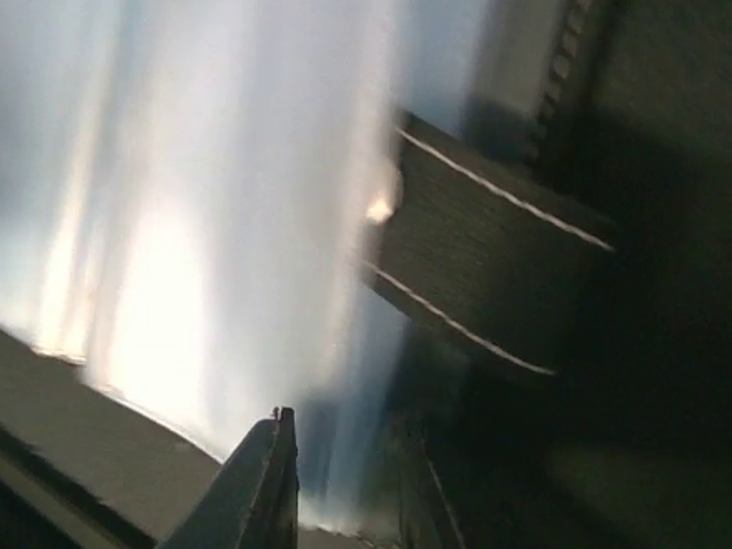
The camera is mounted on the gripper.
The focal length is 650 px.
Q1. How far back from the lens is the surface at <654, 296>? (Unit: cm) Round it.
A1. 9 centimeters.

Q2. Report the depth value at the surface at <190, 153>. (Unit: cm) Round it.
A2. 11 centimeters.

Q3. The surface at <373, 153> from the surface at <80, 107>, distance? (Unit: cm) Round it.
A3. 7 centimeters.

